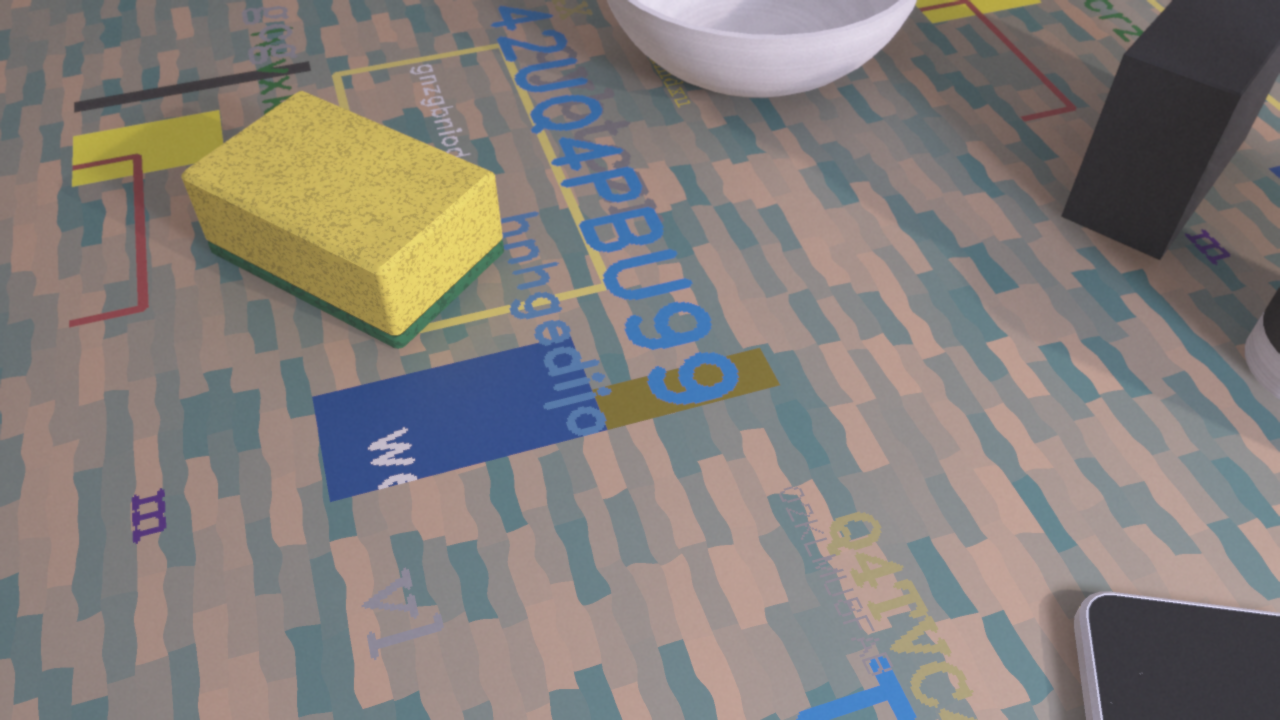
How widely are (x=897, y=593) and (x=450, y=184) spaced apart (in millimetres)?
202

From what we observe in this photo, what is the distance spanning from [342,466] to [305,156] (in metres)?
0.12

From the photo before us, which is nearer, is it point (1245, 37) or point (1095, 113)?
point (1245, 37)

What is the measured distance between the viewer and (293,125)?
40.2 cm

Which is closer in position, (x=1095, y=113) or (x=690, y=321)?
(x=690, y=321)

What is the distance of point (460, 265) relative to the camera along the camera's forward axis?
390 millimetres

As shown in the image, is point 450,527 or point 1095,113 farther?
point 1095,113

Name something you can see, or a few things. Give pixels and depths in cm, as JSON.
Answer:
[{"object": "sponge", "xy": [348, 215], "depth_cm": 36.9}]

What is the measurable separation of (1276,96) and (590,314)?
32.9 cm

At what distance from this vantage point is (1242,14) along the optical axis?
1.271 feet

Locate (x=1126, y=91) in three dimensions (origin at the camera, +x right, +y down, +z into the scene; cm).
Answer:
(17.0, -9.4, 37.9)

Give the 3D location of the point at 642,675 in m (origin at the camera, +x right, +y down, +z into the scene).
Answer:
(0.001, 0.087, 0.301)

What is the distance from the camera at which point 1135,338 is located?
385 mm

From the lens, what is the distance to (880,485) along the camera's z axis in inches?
13.50

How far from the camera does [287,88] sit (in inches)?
19.07

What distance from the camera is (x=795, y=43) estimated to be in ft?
1.37

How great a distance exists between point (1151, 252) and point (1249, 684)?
17.8cm

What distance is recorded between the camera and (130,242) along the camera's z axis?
417 millimetres
